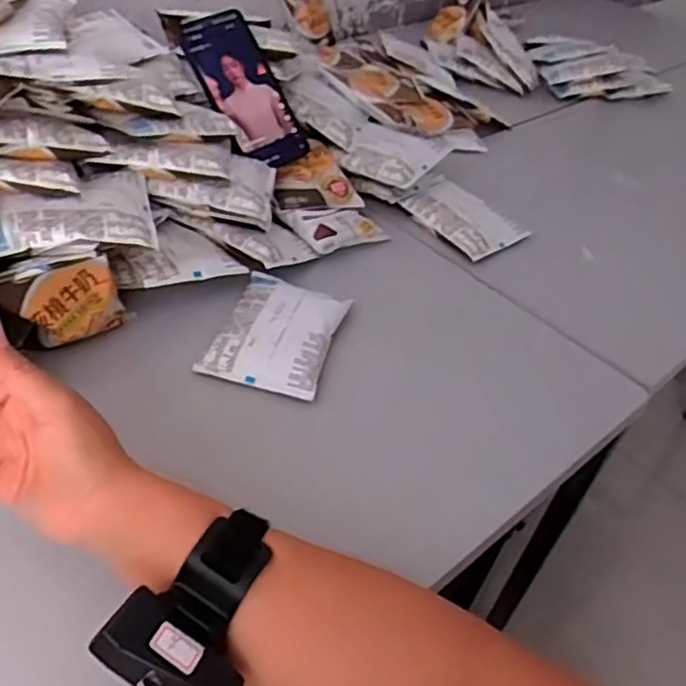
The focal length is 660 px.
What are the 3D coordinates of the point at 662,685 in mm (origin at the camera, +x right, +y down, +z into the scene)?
(821, 881, 1740)

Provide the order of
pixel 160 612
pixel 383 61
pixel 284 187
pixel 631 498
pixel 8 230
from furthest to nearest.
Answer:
pixel 631 498 > pixel 383 61 > pixel 284 187 > pixel 8 230 > pixel 160 612

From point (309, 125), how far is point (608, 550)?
146.7 centimetres

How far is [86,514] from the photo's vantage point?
34.9cm

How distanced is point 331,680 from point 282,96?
1.870ft

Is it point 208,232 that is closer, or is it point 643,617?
point 208,232

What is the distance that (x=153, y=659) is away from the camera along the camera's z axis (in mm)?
308

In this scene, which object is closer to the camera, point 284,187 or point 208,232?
point 208,232

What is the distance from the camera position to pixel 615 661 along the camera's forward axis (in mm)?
1817

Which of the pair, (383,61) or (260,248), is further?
(383,61)

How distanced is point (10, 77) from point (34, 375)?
231mm

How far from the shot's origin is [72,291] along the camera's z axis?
515 mm

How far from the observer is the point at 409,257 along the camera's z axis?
0.71 meters

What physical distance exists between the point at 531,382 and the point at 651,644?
144.6cm

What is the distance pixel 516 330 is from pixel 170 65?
0.44m

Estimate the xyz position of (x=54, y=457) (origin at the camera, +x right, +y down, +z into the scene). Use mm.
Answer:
(-151, 60, 345)

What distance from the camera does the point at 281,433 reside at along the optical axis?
531 mm

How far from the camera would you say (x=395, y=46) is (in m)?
1.05

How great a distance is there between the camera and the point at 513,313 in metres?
0.64

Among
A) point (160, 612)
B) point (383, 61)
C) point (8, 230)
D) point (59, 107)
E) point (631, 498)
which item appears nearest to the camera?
point (160, 612)

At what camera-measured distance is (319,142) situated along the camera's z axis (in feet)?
2.44

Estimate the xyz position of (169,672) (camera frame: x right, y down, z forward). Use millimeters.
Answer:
(-81, 153, 309)

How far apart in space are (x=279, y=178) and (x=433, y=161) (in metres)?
0.18
